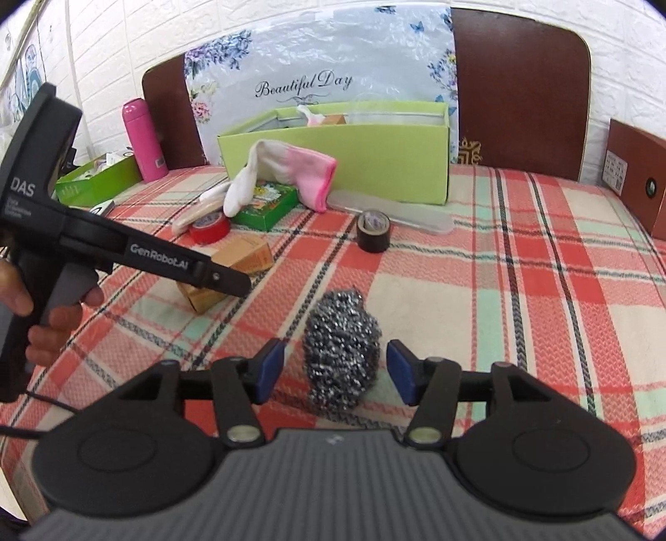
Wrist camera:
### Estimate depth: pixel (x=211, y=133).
That's 53.6 cm.

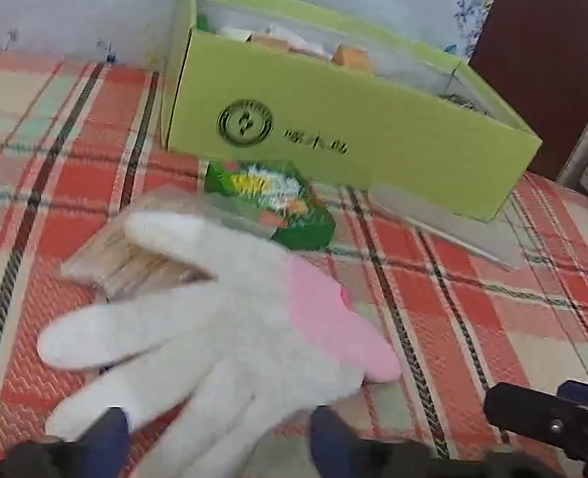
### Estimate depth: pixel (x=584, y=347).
That's 35.1 cm.

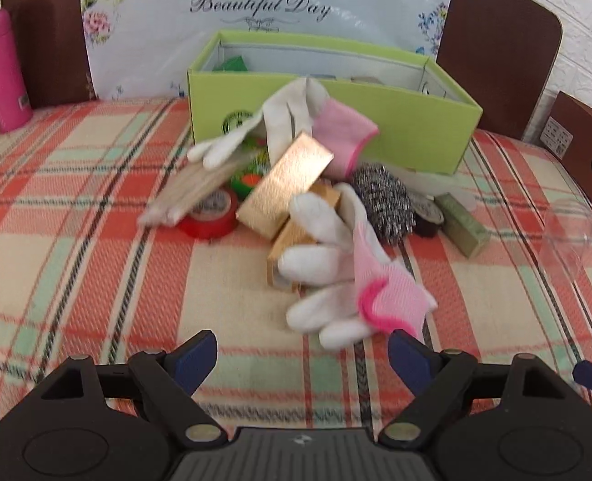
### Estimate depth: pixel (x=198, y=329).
That's 19.9 cm.

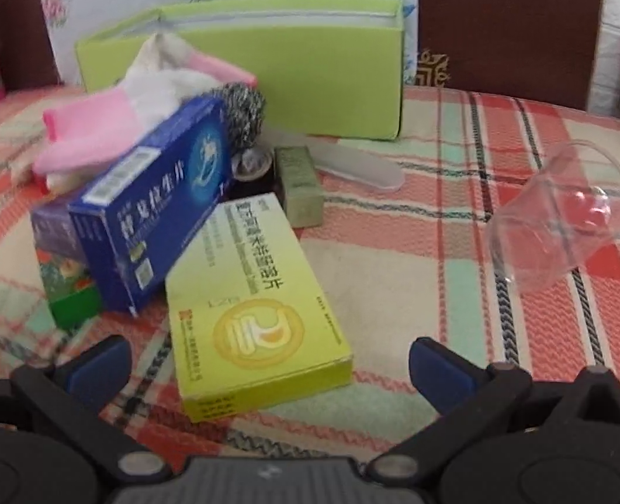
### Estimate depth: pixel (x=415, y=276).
That's 22.1 cm.

